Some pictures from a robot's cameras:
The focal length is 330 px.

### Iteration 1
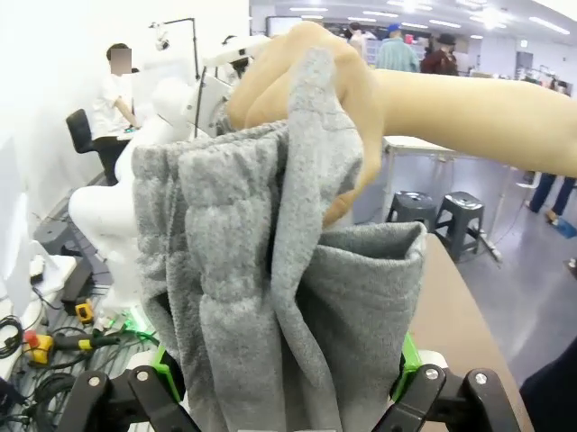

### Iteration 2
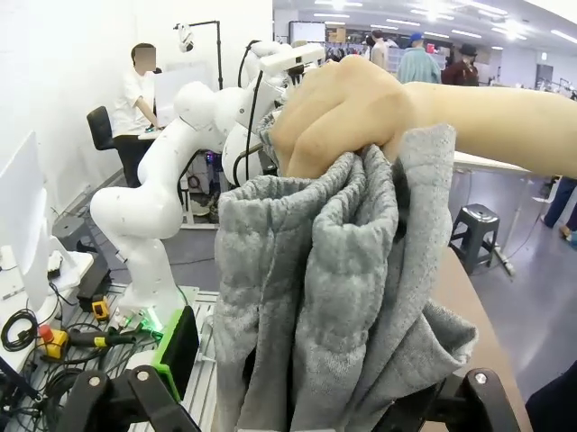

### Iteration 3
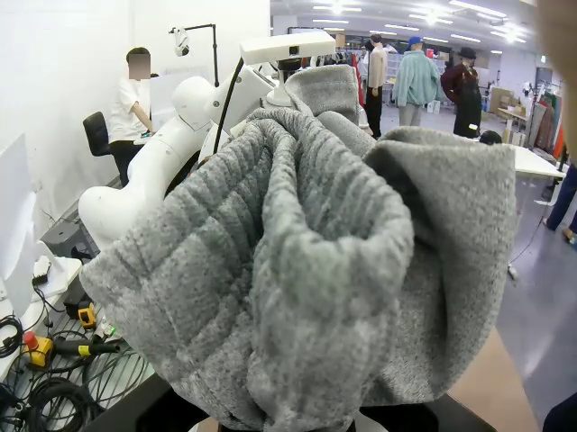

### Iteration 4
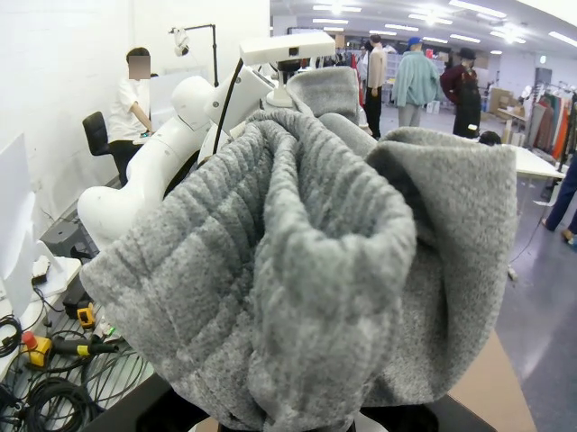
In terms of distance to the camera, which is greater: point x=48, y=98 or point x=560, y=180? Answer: point x=48, y=98
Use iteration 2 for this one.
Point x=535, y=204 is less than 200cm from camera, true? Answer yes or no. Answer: no
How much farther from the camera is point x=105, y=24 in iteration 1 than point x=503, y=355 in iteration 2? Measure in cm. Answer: 249.7
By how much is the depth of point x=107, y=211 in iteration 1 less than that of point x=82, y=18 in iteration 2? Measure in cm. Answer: 178.9
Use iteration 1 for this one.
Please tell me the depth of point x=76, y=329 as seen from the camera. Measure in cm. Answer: 75.4
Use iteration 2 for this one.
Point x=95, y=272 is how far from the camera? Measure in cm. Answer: 92.3
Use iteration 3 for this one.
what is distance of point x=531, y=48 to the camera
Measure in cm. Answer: 441.4
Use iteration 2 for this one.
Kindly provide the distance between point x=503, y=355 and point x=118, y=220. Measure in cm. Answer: 89.7
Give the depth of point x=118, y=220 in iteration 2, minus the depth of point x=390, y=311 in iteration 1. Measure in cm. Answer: 56.3
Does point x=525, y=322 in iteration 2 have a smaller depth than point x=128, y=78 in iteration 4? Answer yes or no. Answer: yes
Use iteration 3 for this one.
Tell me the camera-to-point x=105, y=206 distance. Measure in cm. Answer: 60.9
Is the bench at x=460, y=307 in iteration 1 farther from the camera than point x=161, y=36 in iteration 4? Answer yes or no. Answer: no
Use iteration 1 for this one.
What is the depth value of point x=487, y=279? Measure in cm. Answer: 191.8
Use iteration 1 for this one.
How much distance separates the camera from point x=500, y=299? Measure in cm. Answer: 174.1
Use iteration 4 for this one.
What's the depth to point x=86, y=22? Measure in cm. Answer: 251.5
